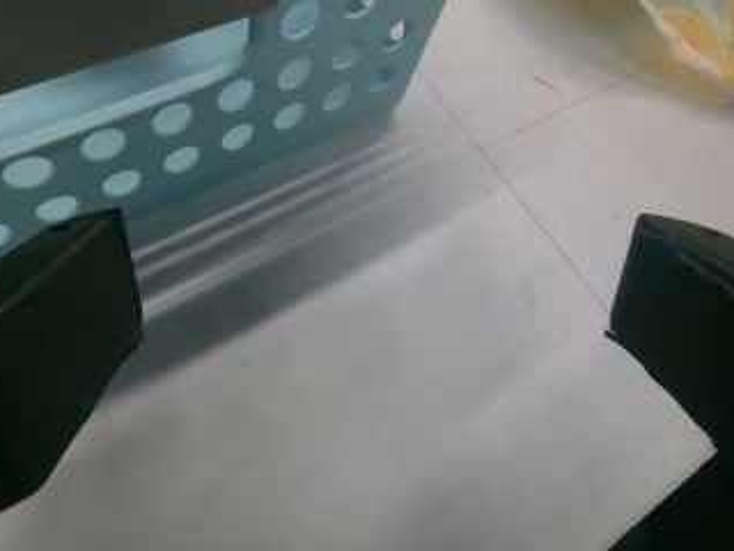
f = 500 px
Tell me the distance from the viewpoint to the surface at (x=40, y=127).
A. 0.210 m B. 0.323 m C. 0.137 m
C.
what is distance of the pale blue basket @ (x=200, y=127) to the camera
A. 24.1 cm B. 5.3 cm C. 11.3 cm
C.
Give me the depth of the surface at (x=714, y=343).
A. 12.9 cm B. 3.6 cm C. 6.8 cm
C.
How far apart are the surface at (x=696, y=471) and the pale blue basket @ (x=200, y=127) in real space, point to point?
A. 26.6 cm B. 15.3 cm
B.
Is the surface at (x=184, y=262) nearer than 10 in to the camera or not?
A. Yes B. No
A.
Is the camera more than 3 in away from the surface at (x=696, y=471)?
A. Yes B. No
A.
